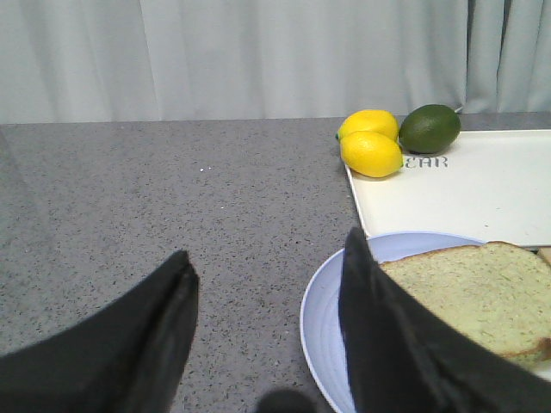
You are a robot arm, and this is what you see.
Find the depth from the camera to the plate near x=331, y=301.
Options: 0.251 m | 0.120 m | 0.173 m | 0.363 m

0.363 m

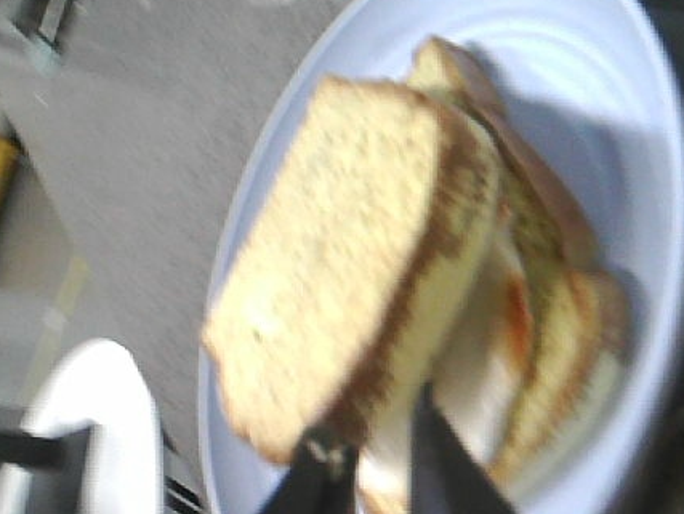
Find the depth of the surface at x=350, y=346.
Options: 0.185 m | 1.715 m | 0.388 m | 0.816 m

0.185 m

